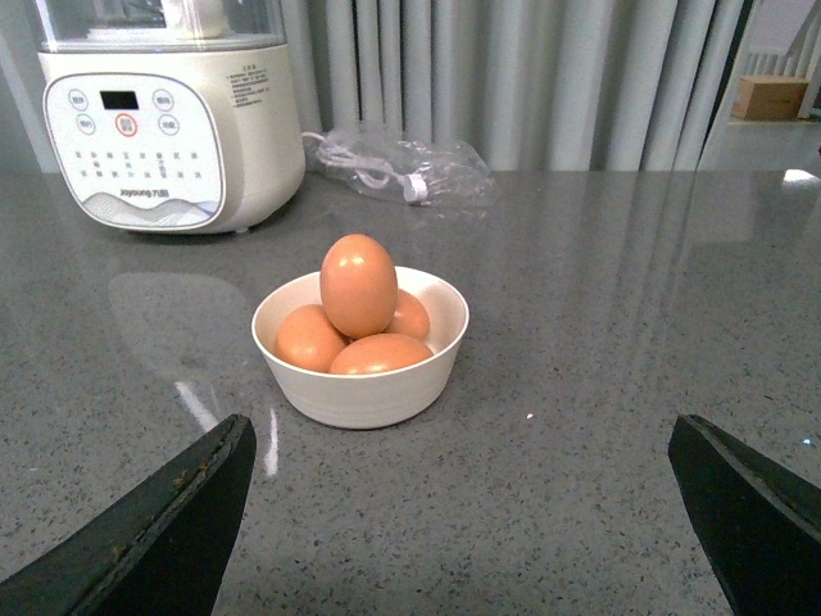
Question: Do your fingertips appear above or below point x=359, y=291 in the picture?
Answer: Below

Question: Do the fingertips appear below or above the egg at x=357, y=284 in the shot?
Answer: Below

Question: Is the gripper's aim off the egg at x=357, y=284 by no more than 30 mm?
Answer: No

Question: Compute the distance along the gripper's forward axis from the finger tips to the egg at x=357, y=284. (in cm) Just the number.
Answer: 15.7

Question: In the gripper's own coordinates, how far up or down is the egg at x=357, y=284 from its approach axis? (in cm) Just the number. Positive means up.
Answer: -4.7

